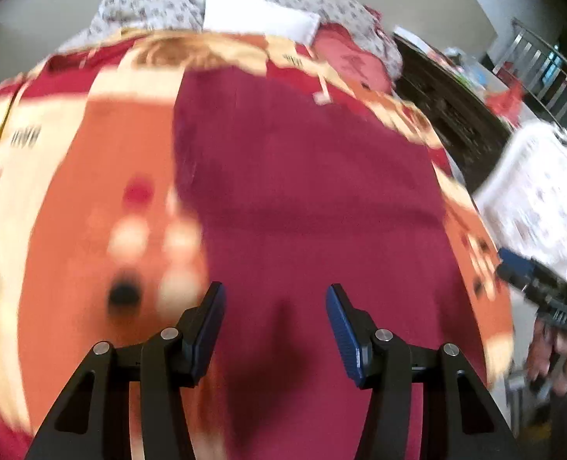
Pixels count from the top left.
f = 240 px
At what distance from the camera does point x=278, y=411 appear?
5.0 inches.
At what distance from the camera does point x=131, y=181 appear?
6.8 inches.
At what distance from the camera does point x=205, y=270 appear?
6.6 inches.
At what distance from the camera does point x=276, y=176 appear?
8.6 inches.
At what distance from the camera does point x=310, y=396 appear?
5.5 inches.
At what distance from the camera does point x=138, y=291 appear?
5.5 inches.
